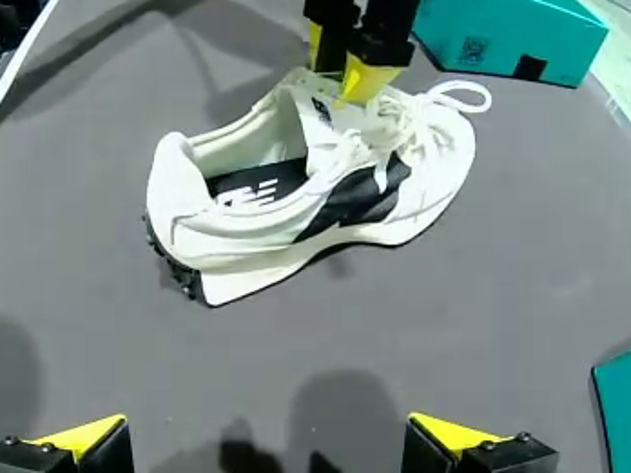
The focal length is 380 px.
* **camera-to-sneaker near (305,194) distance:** 22.9 cm.
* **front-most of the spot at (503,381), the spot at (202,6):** The spot at (503,381).
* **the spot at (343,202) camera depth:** 25.1 cm.
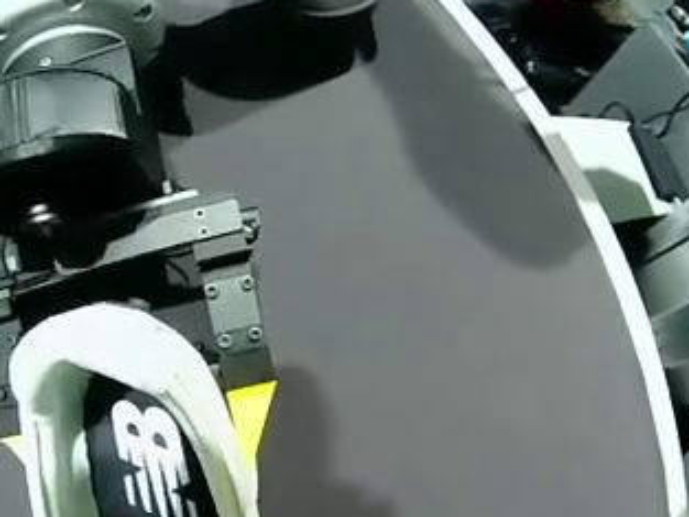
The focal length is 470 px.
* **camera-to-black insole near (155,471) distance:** 16.0 cm.
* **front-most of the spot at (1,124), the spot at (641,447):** The spot at (1,124).
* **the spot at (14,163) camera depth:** 10.0 cm.
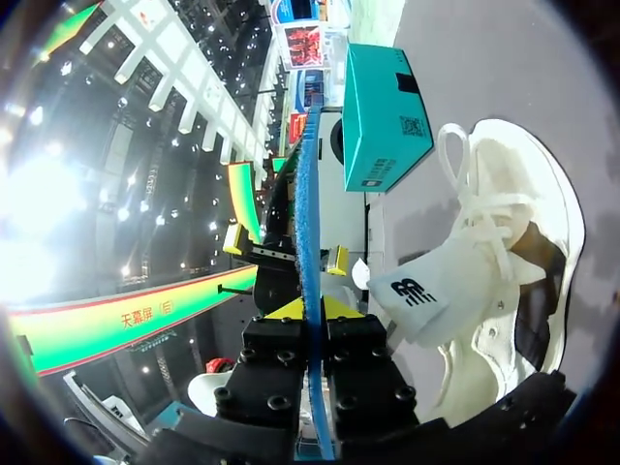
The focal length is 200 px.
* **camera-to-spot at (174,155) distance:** 439.2 cm.
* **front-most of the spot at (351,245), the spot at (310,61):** The spot at (351,245).
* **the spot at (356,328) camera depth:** 7.0 cm.
